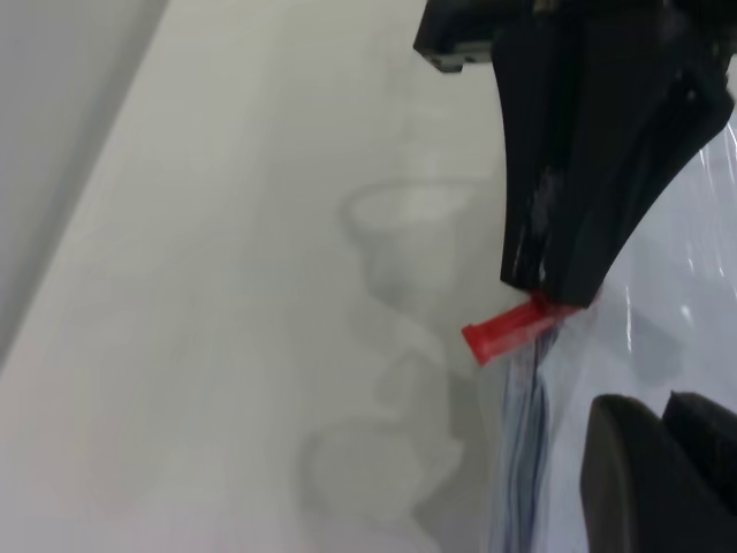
Depth-wise, of the spot at pixel (470, 104) and the spot at pixel (172, 385), the nearer is the spot at pixel (172, 385).
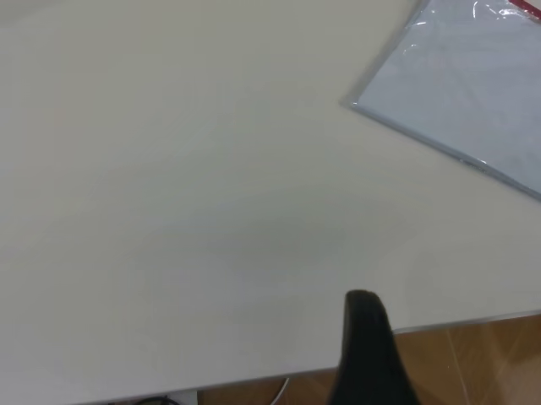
Depth-wise, of the spot at pixel (310, 292) and the spot at pixel (192, 99), the nearer is the spot at pixel (310, 292).
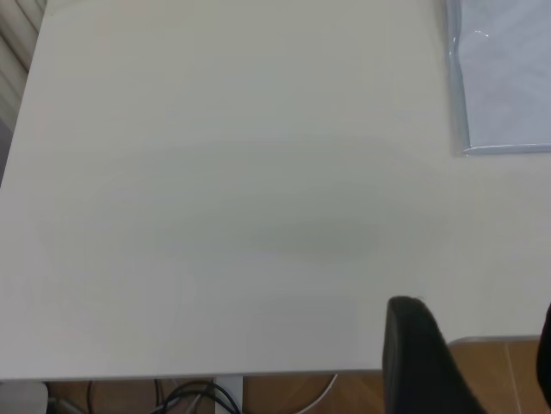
Depth-wise, of the spot at pixel (425, 34) and the spot at pixel (437, 256), the nearer is the spot at pixel (437, 256).
